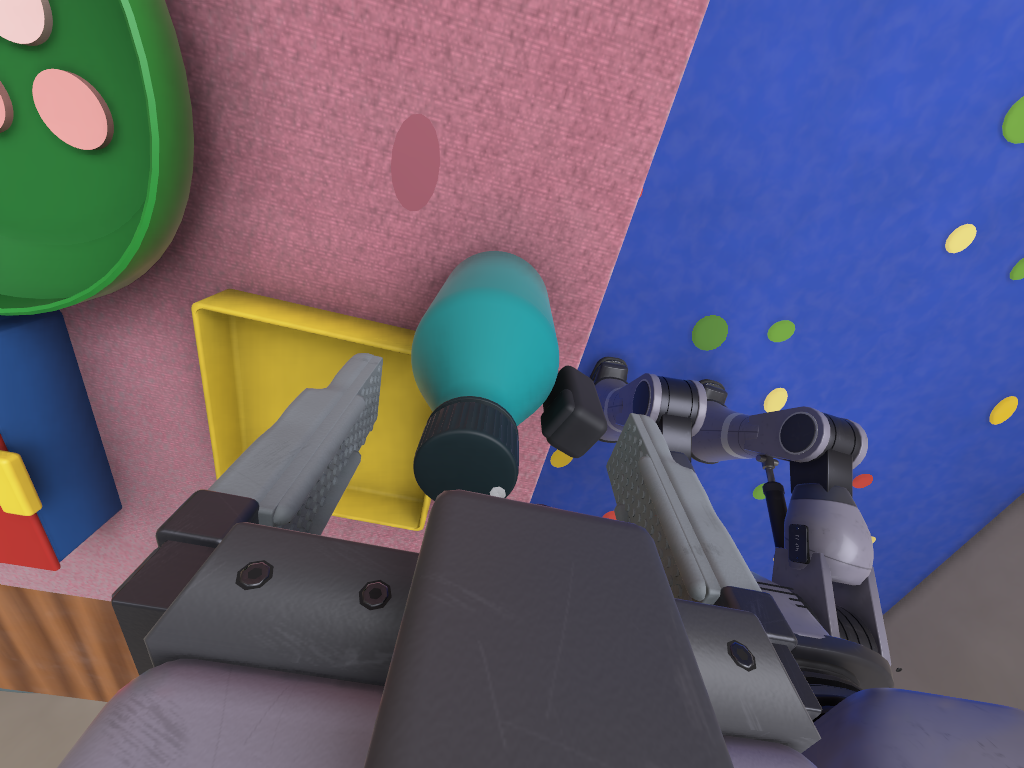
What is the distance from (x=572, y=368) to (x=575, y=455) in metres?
0.050

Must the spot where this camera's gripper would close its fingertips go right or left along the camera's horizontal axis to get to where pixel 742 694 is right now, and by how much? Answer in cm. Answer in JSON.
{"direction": "right", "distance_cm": 3.9}

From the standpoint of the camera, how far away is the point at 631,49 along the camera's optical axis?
202 mm

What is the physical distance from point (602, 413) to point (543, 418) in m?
0.028

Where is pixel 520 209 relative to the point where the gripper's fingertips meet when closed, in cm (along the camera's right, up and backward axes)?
(0.9, 11.6, -8.1)

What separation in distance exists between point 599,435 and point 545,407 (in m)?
0.035

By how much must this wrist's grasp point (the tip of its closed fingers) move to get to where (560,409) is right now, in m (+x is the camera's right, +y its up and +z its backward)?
(0.026, 0.000, -0.028)

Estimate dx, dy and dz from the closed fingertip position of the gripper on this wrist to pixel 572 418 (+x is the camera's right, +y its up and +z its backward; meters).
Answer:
(0.031, -0.004, -0.026)

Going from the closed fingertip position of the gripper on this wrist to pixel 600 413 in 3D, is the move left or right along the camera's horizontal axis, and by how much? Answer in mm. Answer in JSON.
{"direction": "right", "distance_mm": 46}

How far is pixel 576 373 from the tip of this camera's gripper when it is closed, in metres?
0.071

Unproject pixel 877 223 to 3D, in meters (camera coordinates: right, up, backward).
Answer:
(0.873, 0.383, -0.960)

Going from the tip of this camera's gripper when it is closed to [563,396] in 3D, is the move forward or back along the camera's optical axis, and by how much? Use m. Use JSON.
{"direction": "forward", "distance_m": 0.034}

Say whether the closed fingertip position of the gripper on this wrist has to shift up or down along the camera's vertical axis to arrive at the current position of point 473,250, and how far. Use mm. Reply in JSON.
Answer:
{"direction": "up", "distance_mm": 95}

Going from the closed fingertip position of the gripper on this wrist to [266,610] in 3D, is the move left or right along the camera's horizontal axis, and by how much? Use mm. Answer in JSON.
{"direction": "left", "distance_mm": 30}

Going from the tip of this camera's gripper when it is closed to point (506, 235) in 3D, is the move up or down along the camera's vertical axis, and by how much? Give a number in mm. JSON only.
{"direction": "up", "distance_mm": 103}

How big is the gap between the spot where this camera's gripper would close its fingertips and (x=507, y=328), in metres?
0.034

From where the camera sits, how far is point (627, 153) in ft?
0.734

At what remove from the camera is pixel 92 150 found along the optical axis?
0.228 metres

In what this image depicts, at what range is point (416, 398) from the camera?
30.1 centimetres

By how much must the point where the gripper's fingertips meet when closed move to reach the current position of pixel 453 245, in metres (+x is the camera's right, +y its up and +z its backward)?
(-0.032, 0.098, -0.091)
